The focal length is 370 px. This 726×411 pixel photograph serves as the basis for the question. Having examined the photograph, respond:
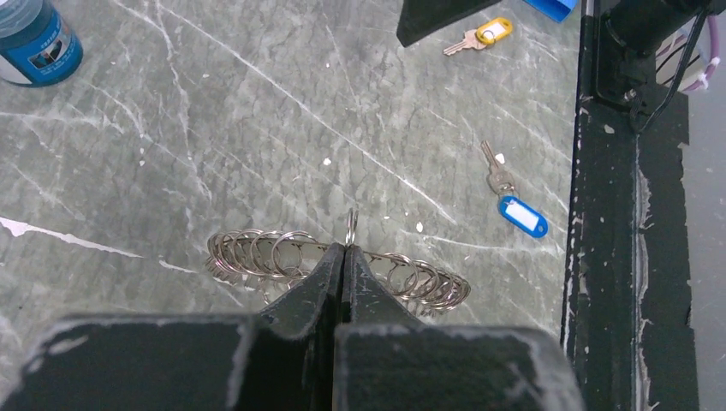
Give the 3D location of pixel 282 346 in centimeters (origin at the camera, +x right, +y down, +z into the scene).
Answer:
(-0.9, 1.5, 4.1)

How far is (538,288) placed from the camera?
0.309m

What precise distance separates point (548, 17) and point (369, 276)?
435 millimetres

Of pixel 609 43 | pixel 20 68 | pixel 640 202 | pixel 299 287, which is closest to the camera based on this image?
pixel 299 287

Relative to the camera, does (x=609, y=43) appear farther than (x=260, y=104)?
Yes

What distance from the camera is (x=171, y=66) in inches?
12.50

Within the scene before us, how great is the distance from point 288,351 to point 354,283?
0.190 feet

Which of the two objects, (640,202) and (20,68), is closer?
(20,68)

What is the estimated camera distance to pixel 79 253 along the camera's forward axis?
26.1cm

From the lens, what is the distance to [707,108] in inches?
15.77

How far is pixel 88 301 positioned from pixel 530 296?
0.333 m

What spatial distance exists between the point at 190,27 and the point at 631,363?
476mm

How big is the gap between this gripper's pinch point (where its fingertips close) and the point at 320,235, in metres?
0.147

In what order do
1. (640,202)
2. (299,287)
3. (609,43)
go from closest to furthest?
(299,287), (640,202), (609,43)

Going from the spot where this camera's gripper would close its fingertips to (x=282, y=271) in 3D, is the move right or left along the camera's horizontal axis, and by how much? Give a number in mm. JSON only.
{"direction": "left", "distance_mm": 53}

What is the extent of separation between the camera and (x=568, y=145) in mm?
359

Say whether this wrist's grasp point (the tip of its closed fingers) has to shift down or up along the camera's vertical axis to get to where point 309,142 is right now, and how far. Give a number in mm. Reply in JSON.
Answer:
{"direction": "up", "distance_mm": 73}

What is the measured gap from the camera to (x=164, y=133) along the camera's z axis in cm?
29.8

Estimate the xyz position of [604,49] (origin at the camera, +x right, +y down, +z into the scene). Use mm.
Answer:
(263, -172, 395)

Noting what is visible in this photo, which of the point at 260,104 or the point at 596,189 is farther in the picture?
the point at 596,189

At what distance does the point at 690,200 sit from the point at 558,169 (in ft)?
0.455

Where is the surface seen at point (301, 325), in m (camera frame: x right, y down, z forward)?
(-0.012, 0.023, 0.072)

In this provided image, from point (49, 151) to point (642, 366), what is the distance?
1.633 feet

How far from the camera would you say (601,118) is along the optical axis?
0.376 m

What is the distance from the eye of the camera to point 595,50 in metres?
0.399

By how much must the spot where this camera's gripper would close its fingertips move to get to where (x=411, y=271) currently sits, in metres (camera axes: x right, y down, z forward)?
(0.045, 0.033, 0.146)

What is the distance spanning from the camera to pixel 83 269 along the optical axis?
10.16 inches
